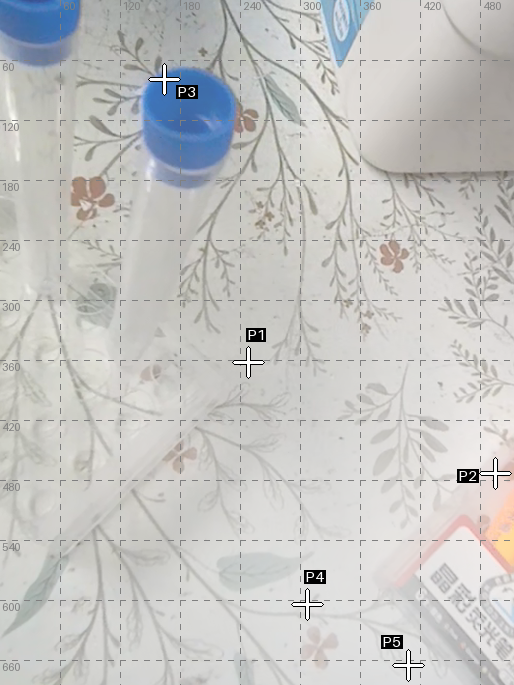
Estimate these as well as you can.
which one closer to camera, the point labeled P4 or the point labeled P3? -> Between the point labeled P4 and the point labeled P3, the one more in the foreground is the point labeled P3.
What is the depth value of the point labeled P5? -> The distance between the lens and the point labeled P5 is 27.0 cm.
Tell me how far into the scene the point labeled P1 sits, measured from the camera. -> The camera is separated from the point labeled P1 by 28.6 cm.
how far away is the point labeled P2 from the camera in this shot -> Judging by eye, the point labeled P2 is 29.9 cm from the camera.
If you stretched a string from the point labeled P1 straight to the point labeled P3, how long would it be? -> In the real scene, the point labeled P1 and the point labeled P3 are separated by 17.2 cm, point to point.
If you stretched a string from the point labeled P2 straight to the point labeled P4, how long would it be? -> Measured in 3D, the distance from the point labeled P2 to the point labeled P4 is 9.6 cm.
